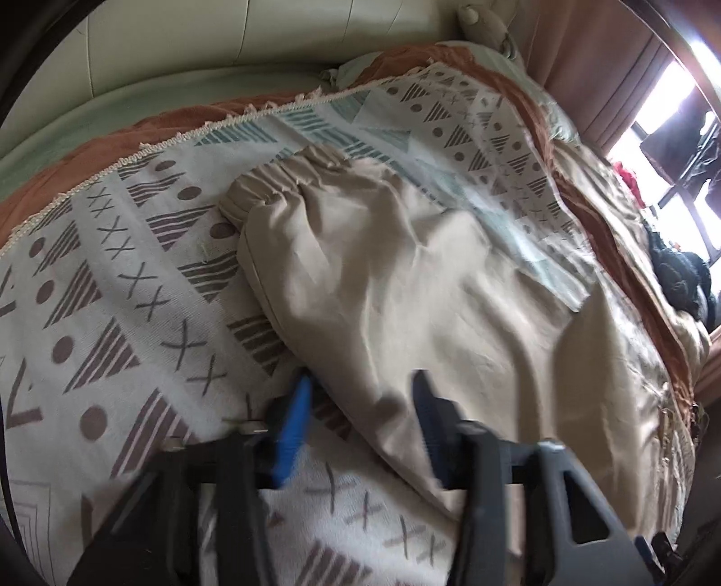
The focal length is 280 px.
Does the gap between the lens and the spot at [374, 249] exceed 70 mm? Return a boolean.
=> true
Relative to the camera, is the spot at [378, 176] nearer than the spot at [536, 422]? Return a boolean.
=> false
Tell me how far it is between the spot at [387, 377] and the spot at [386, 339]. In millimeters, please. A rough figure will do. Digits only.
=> 18
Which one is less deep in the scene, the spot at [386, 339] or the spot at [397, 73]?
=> spot at [386, 339]
